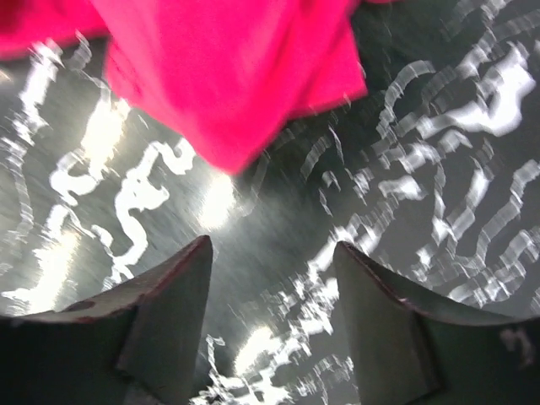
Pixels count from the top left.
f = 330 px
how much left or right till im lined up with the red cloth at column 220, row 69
1.9cm to the left.
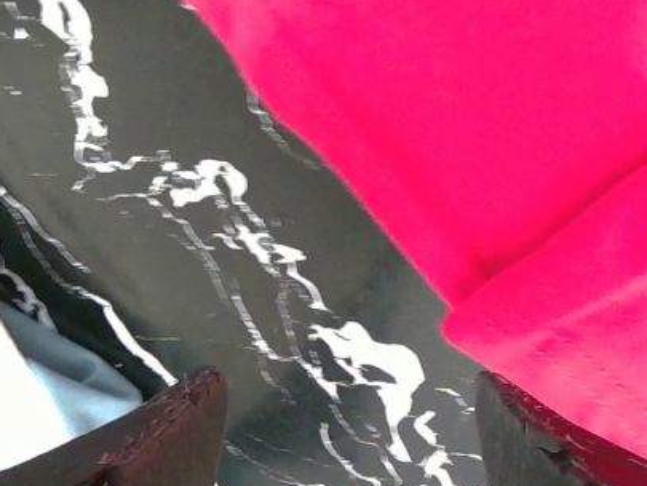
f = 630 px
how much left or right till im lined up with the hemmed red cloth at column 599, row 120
5.4cm to the right.
